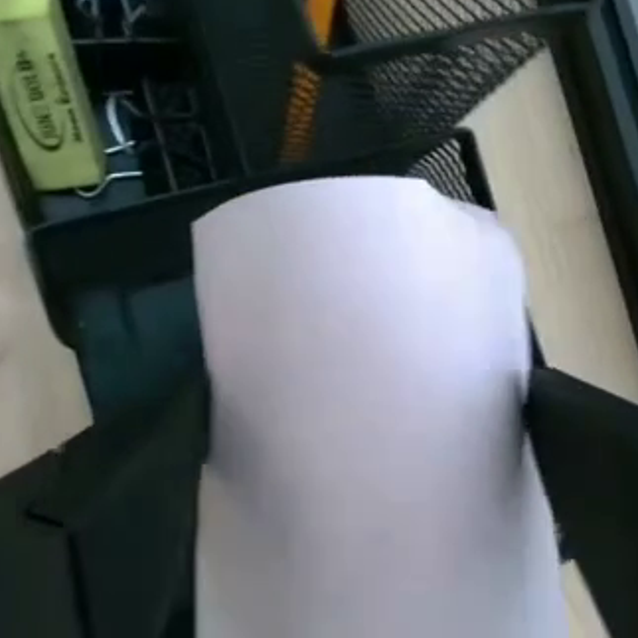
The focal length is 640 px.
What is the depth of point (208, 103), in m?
0.17
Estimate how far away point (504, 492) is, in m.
0.09
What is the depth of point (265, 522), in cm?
9.4
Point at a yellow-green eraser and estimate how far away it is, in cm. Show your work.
Position in the image: (34, 87)
Opposite edges: (1, 101), (82, 76)
Size in pixels = sqrt((82 - 1)**2 + (101 - 76)**2) = 85 px
Physical size ~ 2.1 cm
Depth = focal length * physical size / size in pixels = 640 * 2.1 / 85 = 15.8 cm
